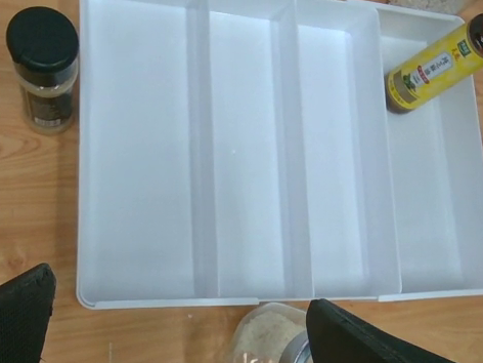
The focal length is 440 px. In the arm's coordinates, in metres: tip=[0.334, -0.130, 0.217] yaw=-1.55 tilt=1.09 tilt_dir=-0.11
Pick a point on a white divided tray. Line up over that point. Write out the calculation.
White divided tray: at (273, 192)
Where the gripper would land: (115, 320)
Gap right in the image ≈ 0.132 m
Gap up in the image ≈ 0.115 m
Image right, in the arm's axes = (cos(yaw), sin(yaw)) = (cos(-1.55), sin(-1.55)) = (0.021, -1.000)
Image up, in the arm's axes = (-sin(yaw), cos(yaw)) = (1.000, 0.021)
Move = gap right × image right + gap up × image up = 0.132 × (0.021, -1.000) + 0.115 × (1.000, 0.021) = (0.118, -0.130) m
Target = tip + move = (0.334, -0.130) + (0.118, -0.130) = (0.452, -0.260) m
Length of the move = √(0.118² + (-0.130)²) = 0.176 m
Lined up to begin with (within 0.02 m)? 0.176 ≥ 0.02, so no
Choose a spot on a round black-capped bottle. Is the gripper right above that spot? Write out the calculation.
Round black-capped bottle: at (41, 32)
Where the gripper would land: (115, 320)
Gap right in the image ≈ -0.062 m
Gap up in the image ≈ 0.158 m
Image right, in the arm's axes = (cos(yaw), sin(yaw)) = (cos(-1.55), sin(-1.55)) = (0.021, -1.000)
Image up, in the arm's axes = (-sin(yaw), cos(yaw)) = (1.000, 0.021)
Move = gap right × image right + gap up × image up = -0.062 × (0.021, -1.000) + 0.158 × (1.000, 0.021) = (0.157, 0.065) m
Target = tip + move = (0.334, -0.130) + (0.157, 0.065) = (0.491, -0.065) m
Length of the move = √(0.157² + 0.065²) = 0.170 m
Lined up (within 0.02 m)? 0.170 ≥ 0.02, so no
